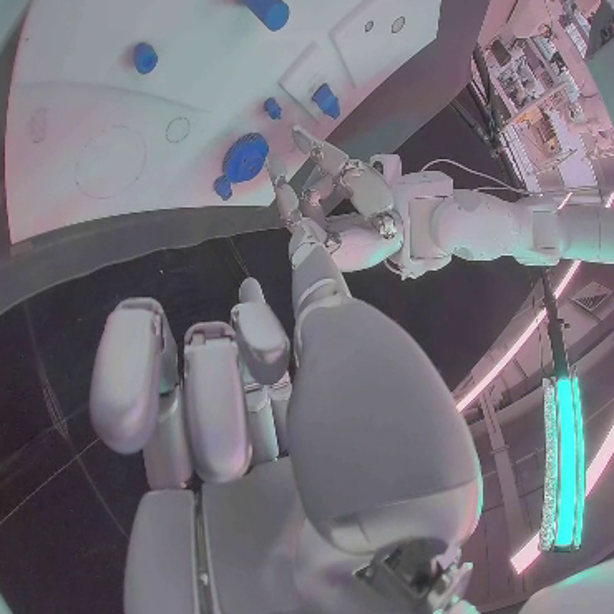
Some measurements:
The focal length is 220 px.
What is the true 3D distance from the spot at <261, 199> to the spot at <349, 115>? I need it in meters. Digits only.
0.194
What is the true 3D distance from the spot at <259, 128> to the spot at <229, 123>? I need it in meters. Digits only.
0.047
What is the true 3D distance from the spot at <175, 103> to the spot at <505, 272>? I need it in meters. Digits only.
1.590
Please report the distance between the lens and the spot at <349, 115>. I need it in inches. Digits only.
12.6
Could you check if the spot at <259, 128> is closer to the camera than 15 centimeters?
No
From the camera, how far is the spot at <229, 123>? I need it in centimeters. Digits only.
19.8
